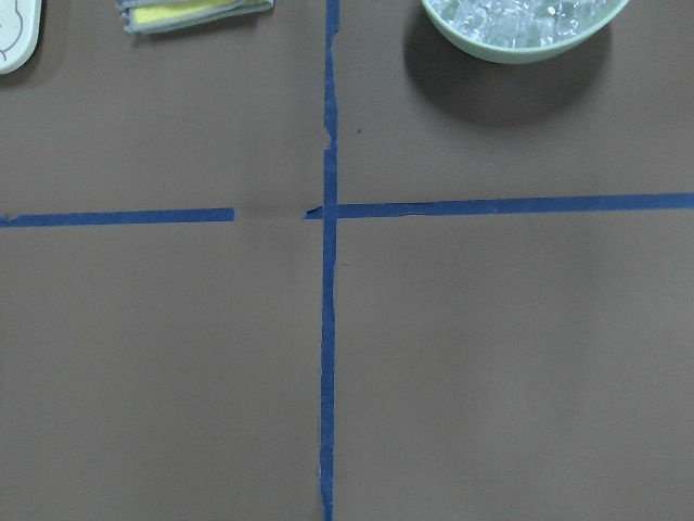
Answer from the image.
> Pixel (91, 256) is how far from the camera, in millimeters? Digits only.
389
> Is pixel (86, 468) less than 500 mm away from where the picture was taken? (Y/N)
Y
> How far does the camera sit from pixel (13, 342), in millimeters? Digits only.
396
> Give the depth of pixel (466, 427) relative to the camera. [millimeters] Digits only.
332
